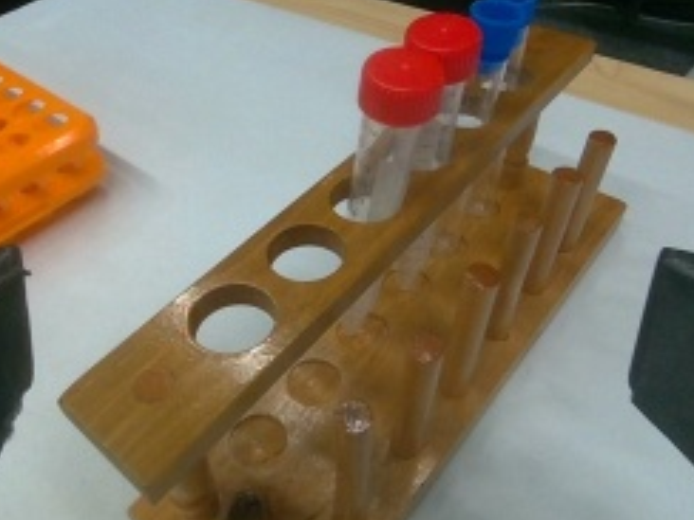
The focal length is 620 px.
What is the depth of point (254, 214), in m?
0.319
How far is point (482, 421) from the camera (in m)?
0.225
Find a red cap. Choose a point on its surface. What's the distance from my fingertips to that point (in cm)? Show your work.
Where the fingertips would meet: at (315, 271), depth ≈ 11.2 cm
Red cap: at (402, 72), depth ≈ 15.3 cm
Ahead = object depth − fingertip depth = 15.3 − 11.2 = 4.1 cm
Right of the fingertips ≈ 2.5 cm
Down from the fingertips ≈ -4.7 cm
Distance = √(ahead² + right² + down²) = √(4.1² + 2.5² + (-4.7)²) = 6.7 cm
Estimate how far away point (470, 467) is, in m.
0.213
